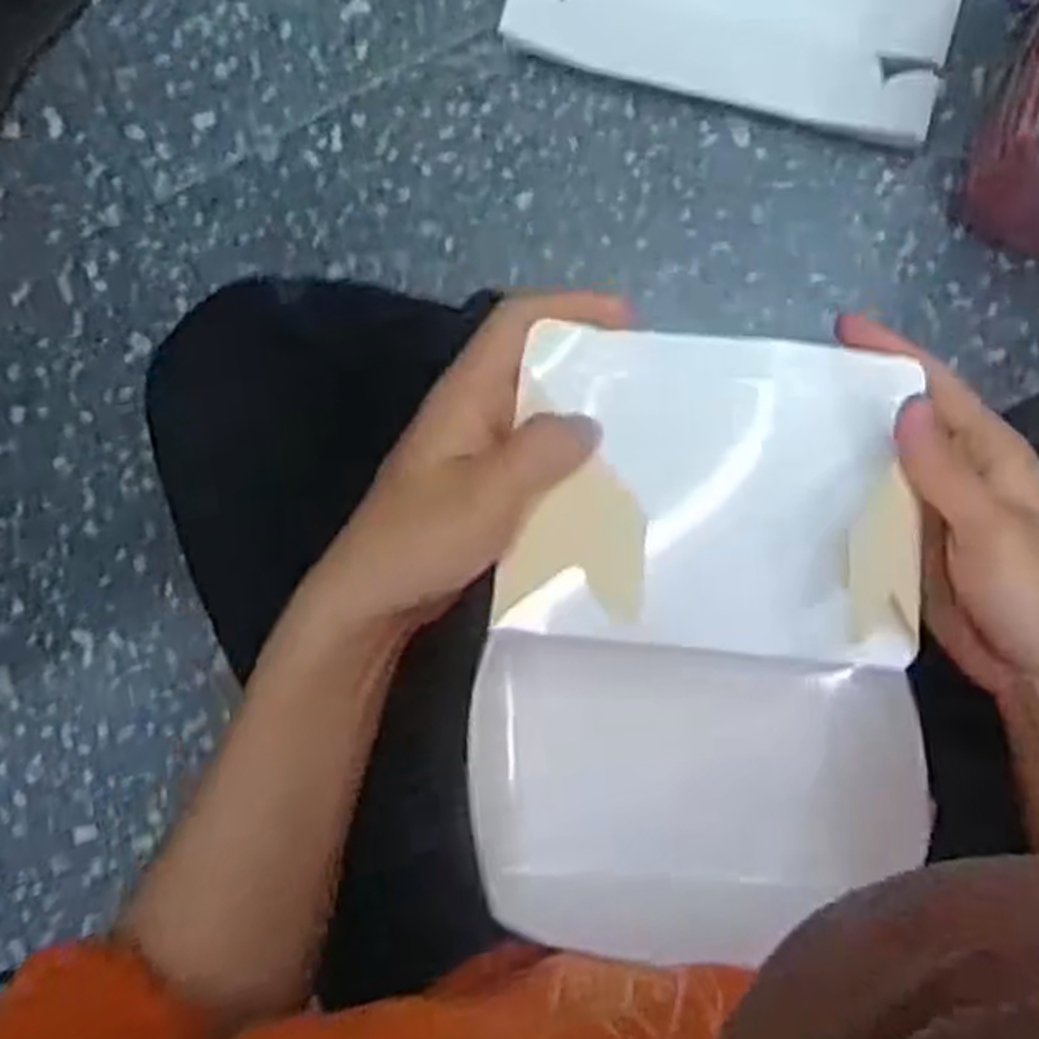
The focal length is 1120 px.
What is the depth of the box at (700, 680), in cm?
47.8
